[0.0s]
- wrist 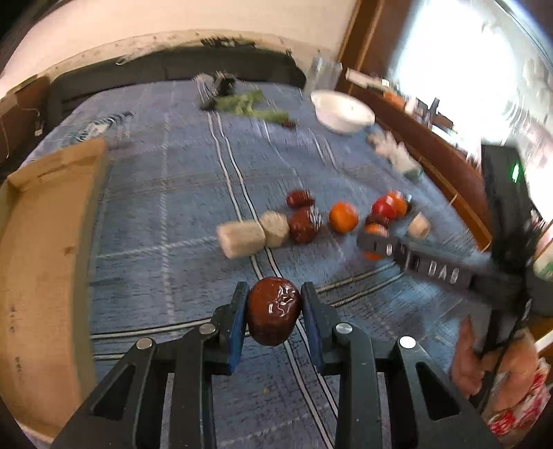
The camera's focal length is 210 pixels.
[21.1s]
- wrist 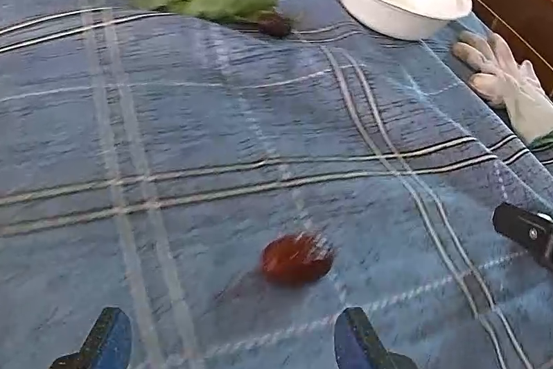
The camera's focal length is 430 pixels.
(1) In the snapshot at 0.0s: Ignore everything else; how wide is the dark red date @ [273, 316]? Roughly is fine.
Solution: 1 inch
